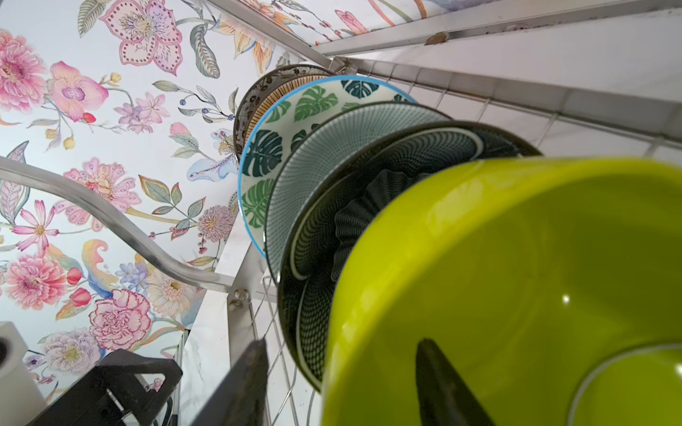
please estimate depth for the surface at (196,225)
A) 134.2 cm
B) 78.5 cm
B) 78.5 cm

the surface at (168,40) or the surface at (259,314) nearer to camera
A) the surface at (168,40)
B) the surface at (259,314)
B) the surface at (259,314)

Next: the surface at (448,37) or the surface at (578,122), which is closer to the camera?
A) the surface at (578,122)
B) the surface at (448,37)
A) the surface at (578,122)

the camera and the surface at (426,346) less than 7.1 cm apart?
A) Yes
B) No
B) No

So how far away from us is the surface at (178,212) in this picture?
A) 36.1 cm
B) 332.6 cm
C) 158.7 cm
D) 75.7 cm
D) 75.7 cm

